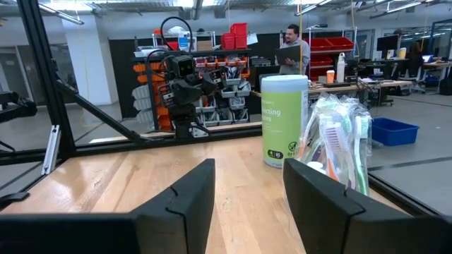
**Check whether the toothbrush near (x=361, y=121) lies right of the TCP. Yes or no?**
yes

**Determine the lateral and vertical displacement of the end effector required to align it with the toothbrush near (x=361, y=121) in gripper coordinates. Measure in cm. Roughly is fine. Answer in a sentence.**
Shift 17 centimetres to the right and 4 centimetres down.

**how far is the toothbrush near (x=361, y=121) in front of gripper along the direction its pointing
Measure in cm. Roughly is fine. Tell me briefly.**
19 centimetres from the fingertips.

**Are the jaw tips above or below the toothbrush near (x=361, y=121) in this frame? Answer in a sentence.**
The jaw tips appear below the toothbrush near (x=361, y=121) in the frame.

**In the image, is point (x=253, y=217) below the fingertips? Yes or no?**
Yes.

